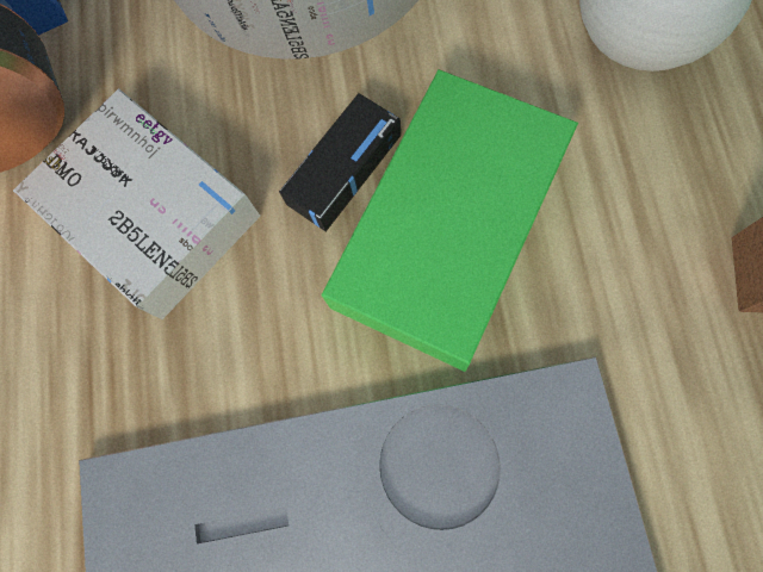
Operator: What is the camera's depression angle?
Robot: about 75 deg
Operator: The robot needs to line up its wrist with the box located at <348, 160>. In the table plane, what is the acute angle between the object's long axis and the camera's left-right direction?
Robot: about 54 deg
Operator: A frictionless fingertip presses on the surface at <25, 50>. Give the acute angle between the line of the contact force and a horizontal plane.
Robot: about 13 deg
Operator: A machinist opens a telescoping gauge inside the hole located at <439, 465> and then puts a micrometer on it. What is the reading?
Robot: about 4.6 cm
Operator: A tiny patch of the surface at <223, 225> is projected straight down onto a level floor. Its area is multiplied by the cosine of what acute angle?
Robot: about 89 deg
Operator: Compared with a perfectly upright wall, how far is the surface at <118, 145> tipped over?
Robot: about 90 deg
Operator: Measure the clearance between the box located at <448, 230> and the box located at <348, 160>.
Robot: about 0.7 cm
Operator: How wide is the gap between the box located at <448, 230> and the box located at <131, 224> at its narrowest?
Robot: about 4.8 cm
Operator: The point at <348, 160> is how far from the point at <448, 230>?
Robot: about 5.5 cm
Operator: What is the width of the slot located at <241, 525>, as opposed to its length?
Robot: about 0.7 cm
